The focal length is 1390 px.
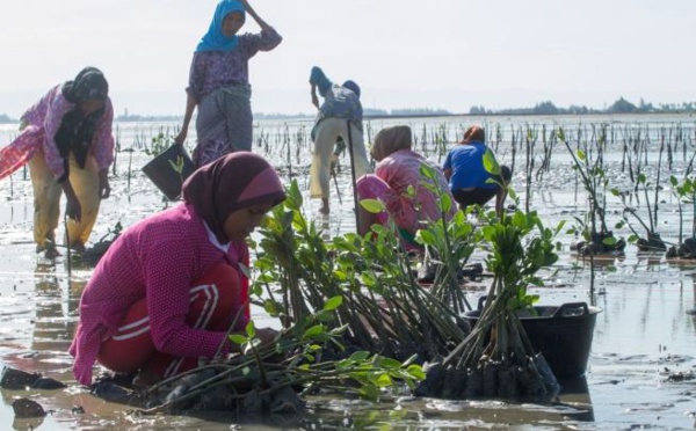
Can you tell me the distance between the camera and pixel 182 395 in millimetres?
4684

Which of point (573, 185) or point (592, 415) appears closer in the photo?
point (592, 415)

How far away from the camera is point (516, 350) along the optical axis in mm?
4957

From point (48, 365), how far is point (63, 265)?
12.1 ft

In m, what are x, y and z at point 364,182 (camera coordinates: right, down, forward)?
(0.10, -0.19, 7.93)

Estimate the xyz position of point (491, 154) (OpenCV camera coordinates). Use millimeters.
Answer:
(510, -217, 4949)

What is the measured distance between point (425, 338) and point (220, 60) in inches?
199

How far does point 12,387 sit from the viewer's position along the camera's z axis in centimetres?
522

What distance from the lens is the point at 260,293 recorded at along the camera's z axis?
16.9 feet

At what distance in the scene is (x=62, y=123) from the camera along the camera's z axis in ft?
29.3

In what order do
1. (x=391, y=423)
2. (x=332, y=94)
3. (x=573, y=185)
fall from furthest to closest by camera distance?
(x=573, y=185)
(x=332, y=94)
(x=391, y=423)

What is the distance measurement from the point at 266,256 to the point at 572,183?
13883mm

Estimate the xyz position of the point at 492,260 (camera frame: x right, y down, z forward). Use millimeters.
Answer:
(513, 159, 4938)

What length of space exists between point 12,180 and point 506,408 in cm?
1587

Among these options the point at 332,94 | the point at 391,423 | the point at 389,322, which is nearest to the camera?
the point at 391,423

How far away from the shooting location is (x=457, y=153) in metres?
10.5

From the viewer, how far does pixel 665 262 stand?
916cm

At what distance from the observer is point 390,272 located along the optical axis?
5.22 m

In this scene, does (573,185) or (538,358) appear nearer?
(538,358)

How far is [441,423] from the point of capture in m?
4.58

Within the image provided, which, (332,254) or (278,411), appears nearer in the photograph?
(278,411)

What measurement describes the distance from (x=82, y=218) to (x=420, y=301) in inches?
193

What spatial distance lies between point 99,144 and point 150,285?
4.60 metres
